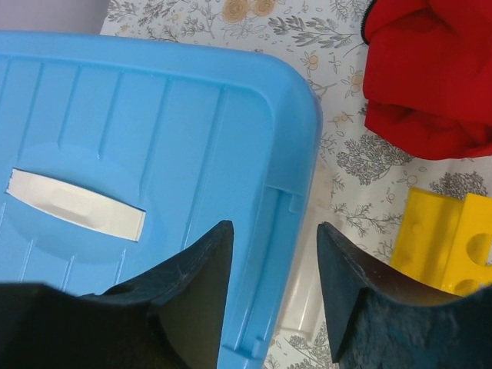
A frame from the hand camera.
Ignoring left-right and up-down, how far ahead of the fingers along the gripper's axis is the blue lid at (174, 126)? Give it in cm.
8.1 cm forward.

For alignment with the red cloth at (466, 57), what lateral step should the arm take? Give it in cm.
Roughly 15.5 cm to the right.

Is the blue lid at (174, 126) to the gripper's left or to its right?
The blue lid at (174, 126)? left.

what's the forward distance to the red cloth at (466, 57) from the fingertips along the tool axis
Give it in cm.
Around 17.2 cm forward.

